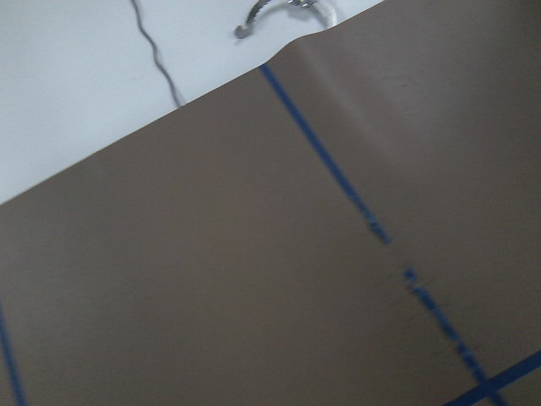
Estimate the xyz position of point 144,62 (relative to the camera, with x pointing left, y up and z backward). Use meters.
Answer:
(0.202, 0.229, -0.629)

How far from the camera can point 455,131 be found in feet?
1.337

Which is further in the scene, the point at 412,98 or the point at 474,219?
the point at 412,98

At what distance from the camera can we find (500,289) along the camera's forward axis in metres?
0.348

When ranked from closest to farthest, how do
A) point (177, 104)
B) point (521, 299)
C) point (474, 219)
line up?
point (521, 299) < point (474, 219) < point (177, 104)

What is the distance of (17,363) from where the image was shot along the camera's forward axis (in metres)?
0.388

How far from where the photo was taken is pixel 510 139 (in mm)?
396

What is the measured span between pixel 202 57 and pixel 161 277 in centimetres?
37.4

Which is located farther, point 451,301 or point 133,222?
point 133,222

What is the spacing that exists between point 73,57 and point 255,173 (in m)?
0.444

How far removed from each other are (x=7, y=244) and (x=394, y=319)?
0.416 m

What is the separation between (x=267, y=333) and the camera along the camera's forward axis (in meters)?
0.364

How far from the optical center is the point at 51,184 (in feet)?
1.487

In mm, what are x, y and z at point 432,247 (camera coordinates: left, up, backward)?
(-152, -40, -370)

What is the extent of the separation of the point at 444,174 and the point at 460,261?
88 mm

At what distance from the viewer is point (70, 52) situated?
0.659 metres

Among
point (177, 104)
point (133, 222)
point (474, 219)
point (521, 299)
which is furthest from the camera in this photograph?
point (177, 104)

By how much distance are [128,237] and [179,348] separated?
12.9 centimetres

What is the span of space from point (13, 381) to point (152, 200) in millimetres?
222

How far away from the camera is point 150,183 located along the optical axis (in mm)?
436

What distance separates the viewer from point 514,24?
444mm

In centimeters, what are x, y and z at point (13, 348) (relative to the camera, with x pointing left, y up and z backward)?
(25.9, -14.4, -39.3)

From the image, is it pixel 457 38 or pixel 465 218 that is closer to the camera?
pixel 465 218
